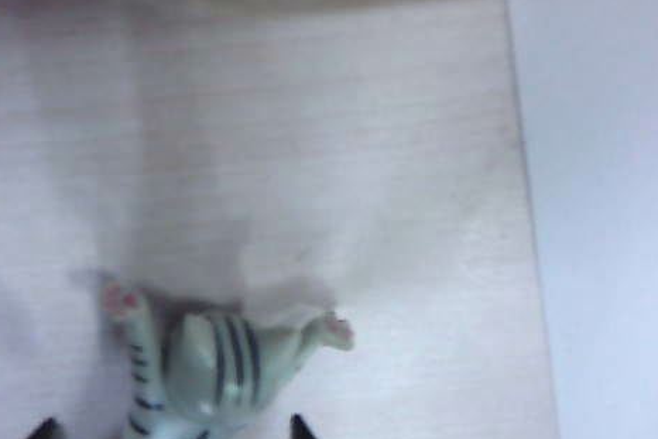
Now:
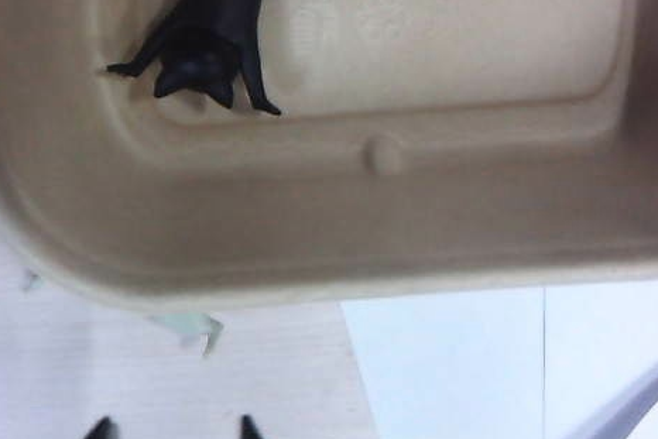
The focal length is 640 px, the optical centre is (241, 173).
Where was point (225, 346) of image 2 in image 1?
[298, 148]
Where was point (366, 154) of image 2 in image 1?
out of view
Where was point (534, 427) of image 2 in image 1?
out of view
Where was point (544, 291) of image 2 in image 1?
out of view
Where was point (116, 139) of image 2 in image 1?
out of view
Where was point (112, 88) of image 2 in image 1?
out of view
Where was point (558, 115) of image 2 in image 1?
out of view
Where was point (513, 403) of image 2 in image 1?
out of view
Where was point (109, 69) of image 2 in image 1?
out of view
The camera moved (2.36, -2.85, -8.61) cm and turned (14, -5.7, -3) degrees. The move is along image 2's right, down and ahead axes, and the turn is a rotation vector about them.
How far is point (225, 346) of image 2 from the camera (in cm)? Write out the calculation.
In image 1: (298, 148)
Lens distortion: small
With the camera's turn undone = (298, 148) rotated by (-14, 5.7, 3) degrees = (362, 312)
Disparity in x = 362 - 225 = 137 px
Pixels from centre = 362 - 241 = 121 px
Depth = (focal length * move right - pixels from centre * move ahead) / disparity = (640 * 2.36 - 121 * (-8.61)) / 137 = (1510.4 - (-1041.81)) / 137 = 2552.21 / 137 = 18.6 cm
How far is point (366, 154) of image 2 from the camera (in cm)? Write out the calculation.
In image 1: out of view, so can't triangulate
Depth ~ 17.2 cm
